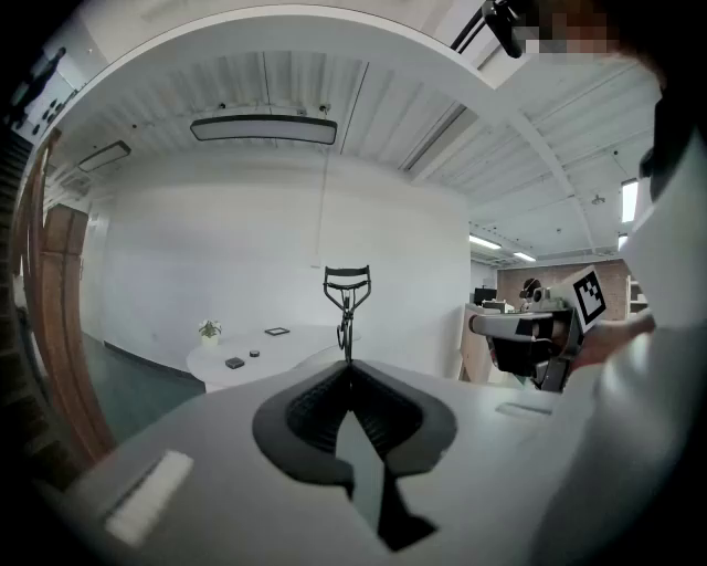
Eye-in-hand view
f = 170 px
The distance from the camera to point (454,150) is 1.20 meters.
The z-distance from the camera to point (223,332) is 1.29 meters.
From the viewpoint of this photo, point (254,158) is 1.39 meters away.
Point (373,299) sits 1.64 meters from the camera.
